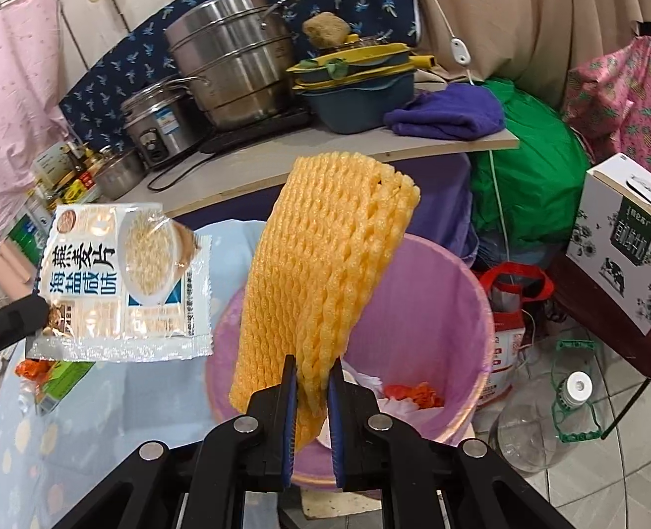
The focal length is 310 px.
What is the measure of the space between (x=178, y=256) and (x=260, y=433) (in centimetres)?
11.6

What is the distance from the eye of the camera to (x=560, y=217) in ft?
1.622

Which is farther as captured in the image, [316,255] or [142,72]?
[142,72]

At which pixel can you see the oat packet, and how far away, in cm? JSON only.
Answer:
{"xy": [127, 278], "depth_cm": 13.8}

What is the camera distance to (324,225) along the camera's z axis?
101 mm

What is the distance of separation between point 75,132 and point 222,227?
1.231m

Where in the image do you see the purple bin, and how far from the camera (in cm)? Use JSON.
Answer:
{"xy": [469, 303], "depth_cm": 23.9}

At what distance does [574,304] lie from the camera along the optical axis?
0.490m

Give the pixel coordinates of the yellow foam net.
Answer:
(325, 273)

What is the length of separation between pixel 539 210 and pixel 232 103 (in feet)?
2.250

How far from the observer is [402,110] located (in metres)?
0.452

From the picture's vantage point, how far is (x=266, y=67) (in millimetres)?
557

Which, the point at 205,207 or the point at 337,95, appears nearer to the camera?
the point at 337,95

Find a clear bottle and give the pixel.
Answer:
(544, 417)

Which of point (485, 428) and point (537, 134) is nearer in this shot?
point (537, 134)

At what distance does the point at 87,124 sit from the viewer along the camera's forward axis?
0.948 meters

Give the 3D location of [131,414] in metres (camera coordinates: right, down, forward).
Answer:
(-0.208, 0.157, 0.251)

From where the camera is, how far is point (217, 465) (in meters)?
0.056

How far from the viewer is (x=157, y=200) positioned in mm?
609

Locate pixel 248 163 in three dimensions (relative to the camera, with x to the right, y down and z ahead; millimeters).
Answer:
(-148, -199, 567)

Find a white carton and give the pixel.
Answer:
(633, 239)

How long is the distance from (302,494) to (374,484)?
1.380 ft
